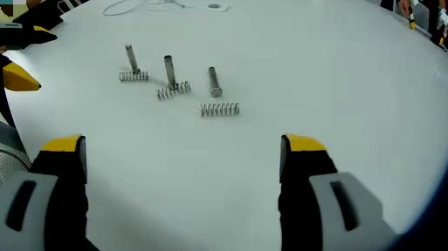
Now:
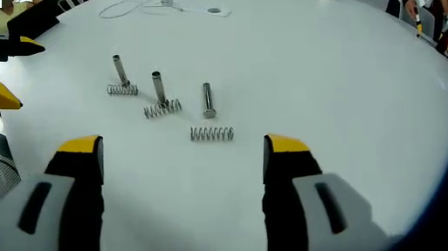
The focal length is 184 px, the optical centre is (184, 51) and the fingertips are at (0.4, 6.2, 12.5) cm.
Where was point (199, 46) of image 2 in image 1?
[203, 37]
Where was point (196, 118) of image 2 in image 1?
[204, 97]
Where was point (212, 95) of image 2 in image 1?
[218, 77]
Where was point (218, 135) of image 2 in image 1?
[226, 110]
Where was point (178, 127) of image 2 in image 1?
[188, 105]
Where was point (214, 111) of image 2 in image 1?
[220, 89]
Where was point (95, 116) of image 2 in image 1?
[107, 101]
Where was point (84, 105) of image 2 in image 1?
[96, 91]
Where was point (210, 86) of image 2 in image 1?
[215, 69]
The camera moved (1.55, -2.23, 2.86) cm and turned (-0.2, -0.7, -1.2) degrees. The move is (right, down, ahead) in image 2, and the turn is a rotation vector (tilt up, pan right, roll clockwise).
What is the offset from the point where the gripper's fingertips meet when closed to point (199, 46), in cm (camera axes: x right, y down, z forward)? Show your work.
Same point in image 1: (203, 37)
Lens distortion: small
Without the rotation = (203, 37) rotated by (0.2, 0.7, 1.2) degrees = (206, 37)
Shift in y = 37 - 46 = -9 px, too small to triangulate
Depth ≈ 37.9 cm
Right of the camera = (x - centre x) × depth / focal length = (199 - 184) × 37.9 / 184 = 3.1 cm
Down from the camera = (y - centre y) × depth / focal length = (46 - 51) × 37.9 / 184 = -1.0 cm
From the fingertips = (right, down, depth) - fingertips = (3.1, -1.0, 37.9) - (0.4, 6.2, 12.5) = (2.7, -7.2, 25.4) cm
If I closed now, would that point be between the fingertips? no
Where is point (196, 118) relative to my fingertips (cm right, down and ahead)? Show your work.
Same point in image 1: (204, 97)
Lens distortion: too large to triangulate
Depth ≈ 23.3 cm
Right of the camera ≈ 1.6 cm
Down from the camera ≈ 8.9 cm
From the fingertips = (right, down, depth) - fingertips = (1.6, 8.9, 23.3) - (0.4, 6.2, 12.5) = (1.2, 2.7, 10.8) cm
If I closed now, would that point be between the fingertips? no
